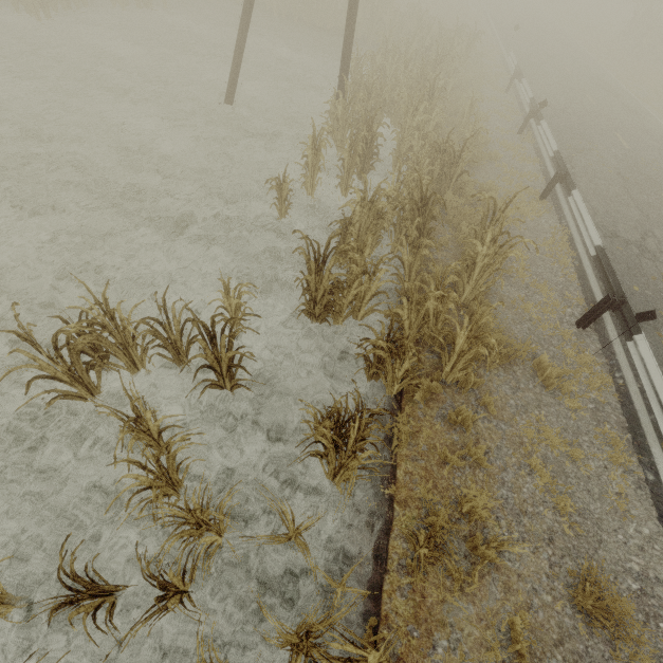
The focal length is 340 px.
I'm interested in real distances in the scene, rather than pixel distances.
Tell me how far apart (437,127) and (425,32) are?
29.2ft

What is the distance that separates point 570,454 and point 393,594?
3.36 meters

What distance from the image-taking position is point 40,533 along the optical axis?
395 centimetres

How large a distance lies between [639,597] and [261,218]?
893 centimetres

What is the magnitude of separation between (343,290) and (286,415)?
7.14 ft

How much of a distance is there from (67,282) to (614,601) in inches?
354

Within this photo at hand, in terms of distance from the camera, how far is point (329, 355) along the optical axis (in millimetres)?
5968

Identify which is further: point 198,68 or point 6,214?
point 198,68

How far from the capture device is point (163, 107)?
1086 centimetres

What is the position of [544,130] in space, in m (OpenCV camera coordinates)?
(7.20, -6.81, 11.52)

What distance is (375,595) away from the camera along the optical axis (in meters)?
3.91

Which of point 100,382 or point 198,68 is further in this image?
point 198,68

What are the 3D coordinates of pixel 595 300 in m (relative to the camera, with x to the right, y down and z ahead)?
(5.68, -0.66, 7.30)

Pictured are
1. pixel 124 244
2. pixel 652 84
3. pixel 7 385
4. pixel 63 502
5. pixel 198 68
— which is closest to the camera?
pixel 63 502

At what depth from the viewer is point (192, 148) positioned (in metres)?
9.58

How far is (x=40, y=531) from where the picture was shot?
3966 millimetres

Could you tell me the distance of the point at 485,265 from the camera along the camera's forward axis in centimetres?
599

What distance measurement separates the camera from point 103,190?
25.9ft

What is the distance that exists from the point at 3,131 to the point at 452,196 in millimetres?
11580

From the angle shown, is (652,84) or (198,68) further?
(652,84)

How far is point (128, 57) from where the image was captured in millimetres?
12811

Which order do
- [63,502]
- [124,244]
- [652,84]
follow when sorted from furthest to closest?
[652,84]
[124,244]
[63,502]

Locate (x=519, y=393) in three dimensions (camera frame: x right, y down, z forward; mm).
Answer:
(3150, 1046, 5677)
